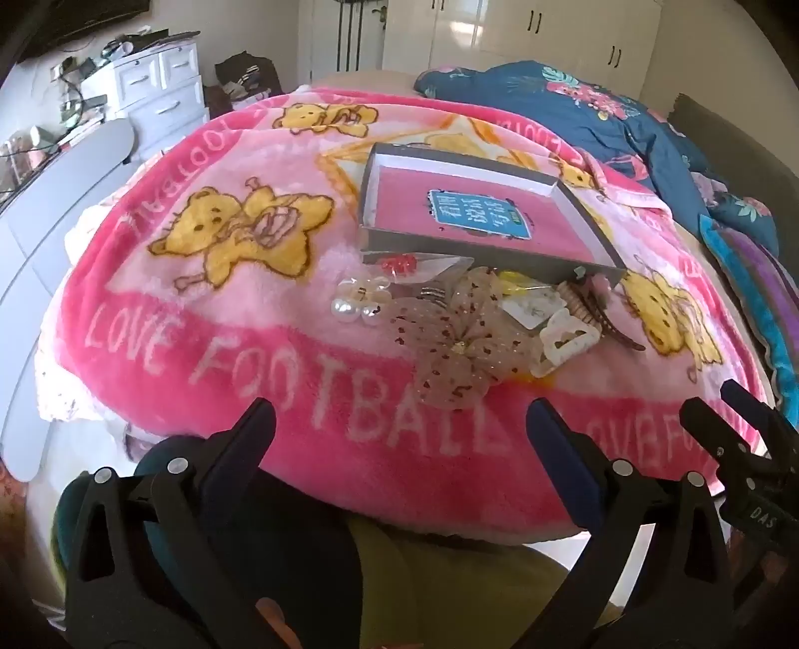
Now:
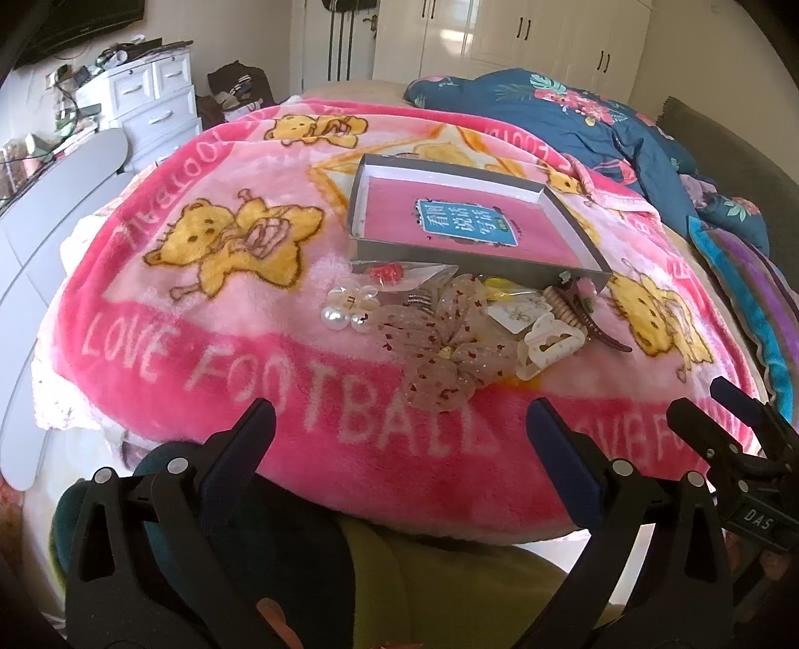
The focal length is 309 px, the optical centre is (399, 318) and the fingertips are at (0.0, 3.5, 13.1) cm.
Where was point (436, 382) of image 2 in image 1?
[450, 379]
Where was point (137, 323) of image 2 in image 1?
[141, 314]
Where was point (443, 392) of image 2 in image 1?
[457, 389]
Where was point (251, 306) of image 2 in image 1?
[258, 297]
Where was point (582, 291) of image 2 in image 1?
[597, 287]
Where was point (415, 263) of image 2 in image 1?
[428, 255]
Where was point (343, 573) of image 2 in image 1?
[351, 574]
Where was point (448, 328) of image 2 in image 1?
[462, 322]
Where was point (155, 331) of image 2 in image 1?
[159, 322]
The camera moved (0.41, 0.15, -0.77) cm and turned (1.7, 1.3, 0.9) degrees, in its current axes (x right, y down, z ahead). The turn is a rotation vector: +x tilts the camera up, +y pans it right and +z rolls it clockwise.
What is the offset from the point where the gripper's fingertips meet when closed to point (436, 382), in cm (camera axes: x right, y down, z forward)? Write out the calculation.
In image 1: (450, 379)
Lens distortion: small
Without the rotation = (450, 379) rotated by (-1.7, -1.3, -0.9) degrees = (444, 388)
Shift in x = 444 - 436 = 8 px, too small to triangulate
Depth ≈ 19.6 cm
Right of the camera ≈ 2.4 cm
Down from the camera ≈ 4.2 cm
Offset = (right, down, depth) - fingertips = (2.4, 4.2, 19.6) - (0.0, 3.5, 13.1) = (2.4, 0.7, 6.5) cm
Would closing now pinch that exact spot? no
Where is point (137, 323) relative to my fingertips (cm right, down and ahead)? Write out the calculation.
In image 1: (141, 314)
Lens distortion: too large to triangulate
Depth ≈ 20.5 cm
Right of the camera ≈ -23.8 cm
Down from the camera ≈ 0.5 cm
Offset = (right, down, depth) - fingertips = (-23.8, 0.5, 20.5) - (0.0, 3.5, 13.1) = (-23.8, -3.0, 7.4) cm
Would closing now pinch that exact spot? no
